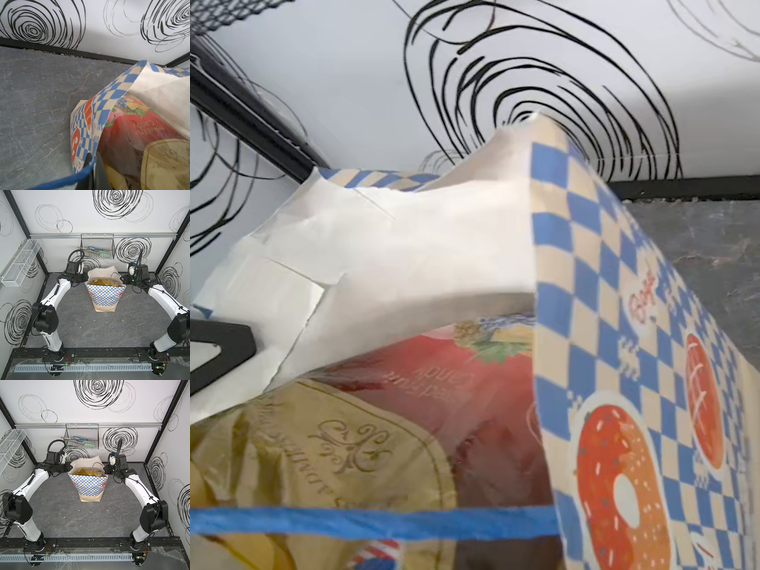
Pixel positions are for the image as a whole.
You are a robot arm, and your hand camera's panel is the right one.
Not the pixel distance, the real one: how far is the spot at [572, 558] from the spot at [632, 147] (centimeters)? Around 45.9 cm, point to point.
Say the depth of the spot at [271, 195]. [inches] I'd estimate 32.0 in.
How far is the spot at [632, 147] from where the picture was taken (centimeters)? I'd say 47.5 cm.
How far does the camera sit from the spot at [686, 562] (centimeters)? Roughly 11.0 cm.
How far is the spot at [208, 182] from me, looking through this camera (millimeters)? Somewhere near 763 mm.
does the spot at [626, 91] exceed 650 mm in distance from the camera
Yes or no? No.
